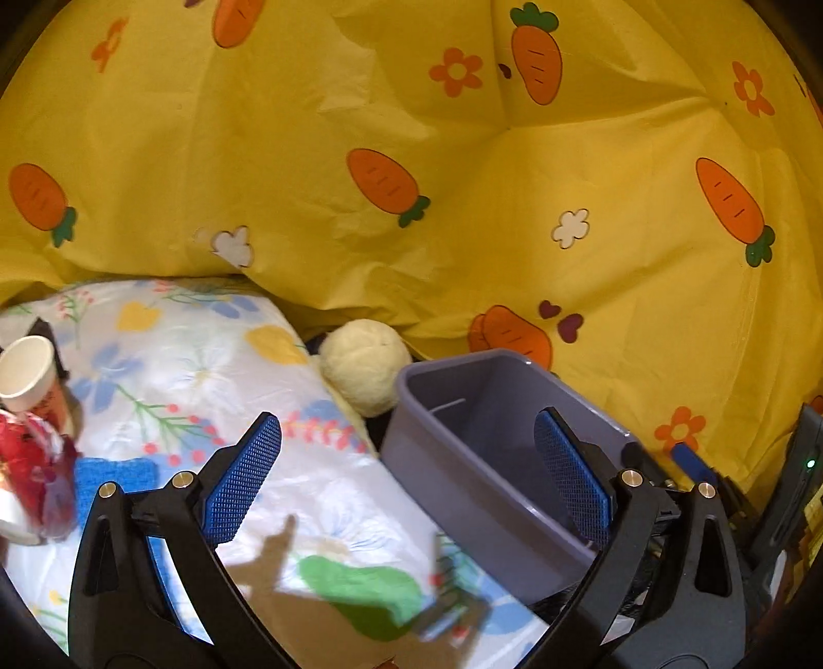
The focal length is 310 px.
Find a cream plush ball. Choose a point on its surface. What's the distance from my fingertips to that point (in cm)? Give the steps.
Where the fingertips would meet: pixel (406, 409), depth: about 13.1 cm
Cream plush ball: pixel (364, 354), depth: about 41.1 cm
Forward = object depth - fingertip depth = 41.1 - 13.1 = 28.0 cm
Right of the fingertips: about -5.6 cm
Down from the fingertips: about 0.0 cm
Straight-line distance = sqrt(forward^2 + right^2 + down^2) = sqrt(28.0^2 + (-5.6)^2 + 0.0^2) = 28.6 cm
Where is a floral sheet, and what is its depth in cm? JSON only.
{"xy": [173, 368], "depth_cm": 24.2}
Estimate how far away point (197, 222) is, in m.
0.281
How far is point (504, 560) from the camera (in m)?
0.167
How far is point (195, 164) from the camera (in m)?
0.236
